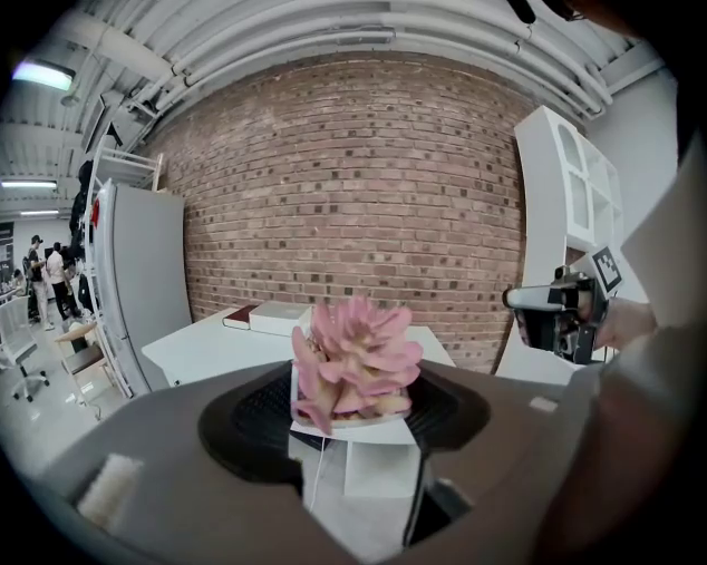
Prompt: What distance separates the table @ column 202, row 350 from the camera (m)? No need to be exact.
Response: 0.51 m

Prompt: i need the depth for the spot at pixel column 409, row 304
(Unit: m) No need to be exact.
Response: 0.83 m

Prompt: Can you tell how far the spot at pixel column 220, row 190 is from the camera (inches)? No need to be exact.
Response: 32 in

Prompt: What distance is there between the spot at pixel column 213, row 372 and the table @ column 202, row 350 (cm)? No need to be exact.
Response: 17 cm

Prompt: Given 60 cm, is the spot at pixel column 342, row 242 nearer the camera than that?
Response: no

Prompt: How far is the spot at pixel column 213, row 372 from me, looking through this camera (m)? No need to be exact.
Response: 0.41 m

